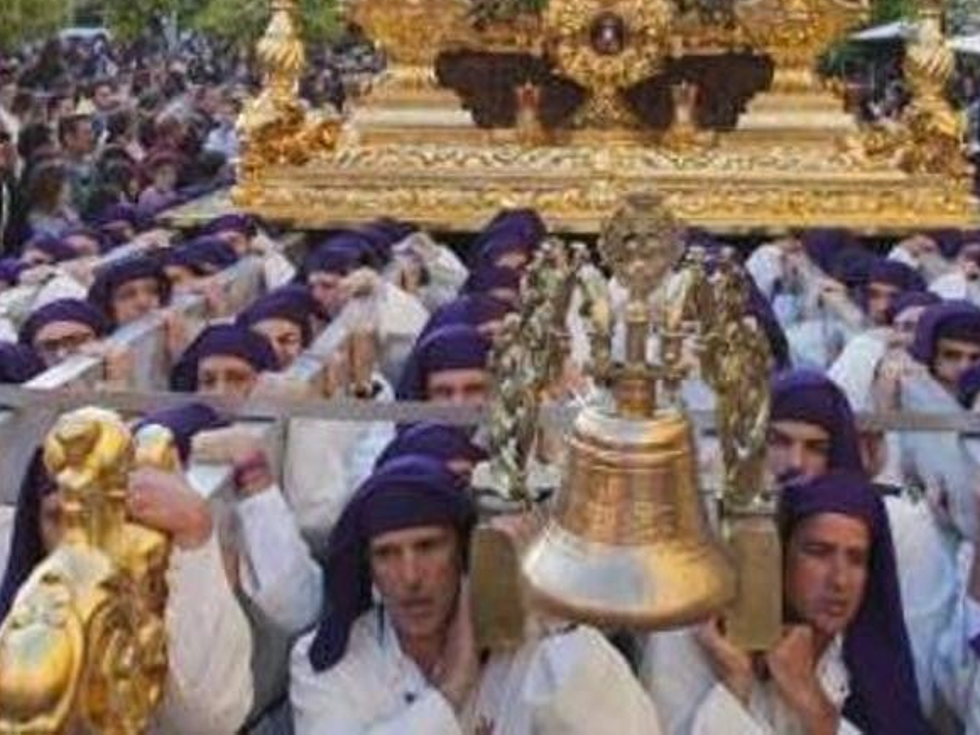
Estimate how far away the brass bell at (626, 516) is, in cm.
256.6
